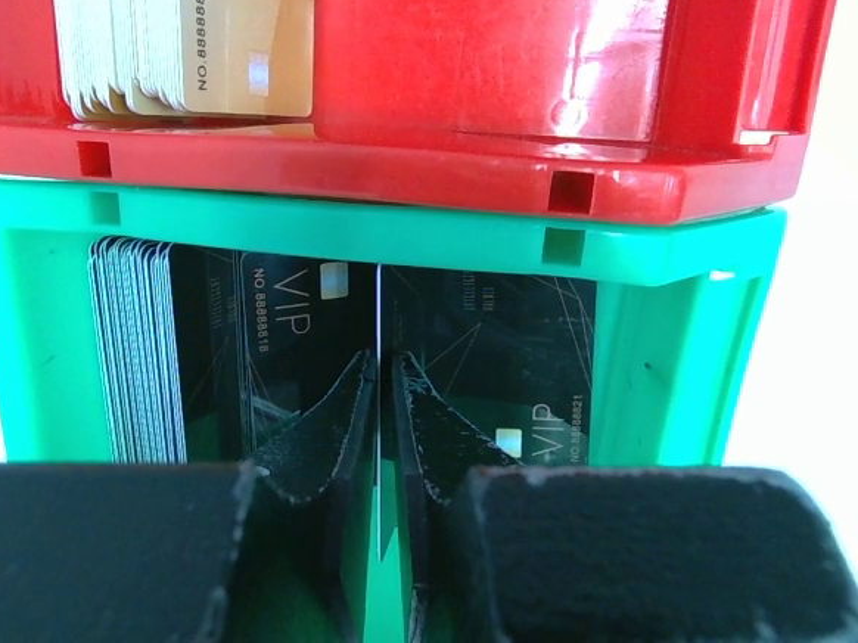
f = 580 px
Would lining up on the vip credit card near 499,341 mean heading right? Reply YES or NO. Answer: YES
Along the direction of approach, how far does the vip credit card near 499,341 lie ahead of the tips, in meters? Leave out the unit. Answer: 0.013
